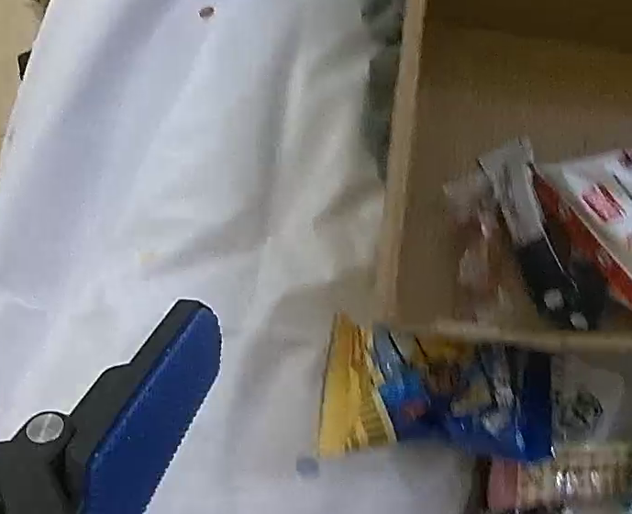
Query: Now determine: the spot at pixel (255,341) or the spot at pixel (117,22), which is farther from the camera?
A) the spot at pixel (255,341)
B) the spot at pixel (117,22)
Result: B)
Query: how about the spot at pixel (423,71), is it farther than 0.6 meters from the camera
A) Yes
B) No
Result: B)
Query: Of the spot at pixel (134,18) and the spot at pixel (54,319), which sits deeper in the scene?
A) the spot at pixel (54,319)
B) the spot at pixel (134,18)
Result: B)
Query: how far between the spot at pixel (134,18) and the spot at pixel (54,319)
A) 0.38 meters
B) 0.19 meters
C) 0.75 meters
Result: B)
Query: Need depth of the spot at pixel (94,375) from the camera.
A) 0.27 meters
B) 0.42 meters
Result: A)
